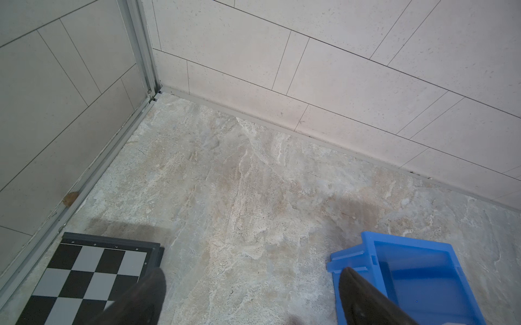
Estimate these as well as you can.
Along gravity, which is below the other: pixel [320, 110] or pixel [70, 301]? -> Pixel [70, 301]
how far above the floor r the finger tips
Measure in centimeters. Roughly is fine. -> Approx. 22cm
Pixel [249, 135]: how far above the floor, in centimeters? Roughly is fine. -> Approx. 0cm
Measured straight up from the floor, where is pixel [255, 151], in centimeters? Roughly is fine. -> Approx. 0cm
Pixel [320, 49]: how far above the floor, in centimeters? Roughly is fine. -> Approx. 17cm
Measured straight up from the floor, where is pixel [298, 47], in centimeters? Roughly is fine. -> Approx. 16cm
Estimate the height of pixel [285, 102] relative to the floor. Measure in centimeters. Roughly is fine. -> Approx. 5cm
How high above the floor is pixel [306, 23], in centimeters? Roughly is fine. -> Approx. 20cm
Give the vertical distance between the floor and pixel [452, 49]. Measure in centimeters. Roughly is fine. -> Approx. 24cm
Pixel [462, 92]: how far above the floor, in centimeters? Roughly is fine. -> Approx. 19cm
